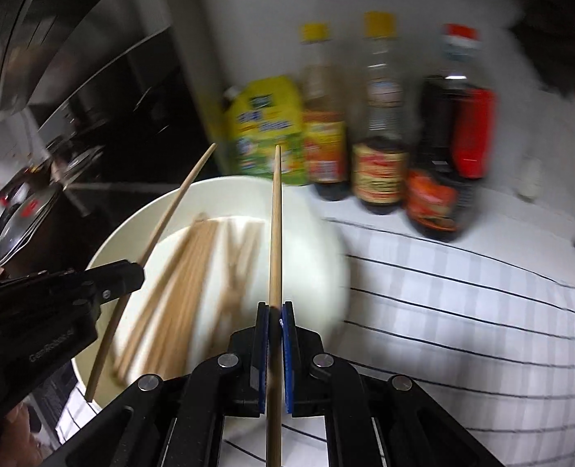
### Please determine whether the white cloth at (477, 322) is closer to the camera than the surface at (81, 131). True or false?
True

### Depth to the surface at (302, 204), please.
Around 24.8cm.

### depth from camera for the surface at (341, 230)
Its depth is about 29.5cm.

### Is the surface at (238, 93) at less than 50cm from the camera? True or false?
True

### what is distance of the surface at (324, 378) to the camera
About 7.1cm from the camera.

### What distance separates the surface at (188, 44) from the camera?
Estimated at 25.9cm.

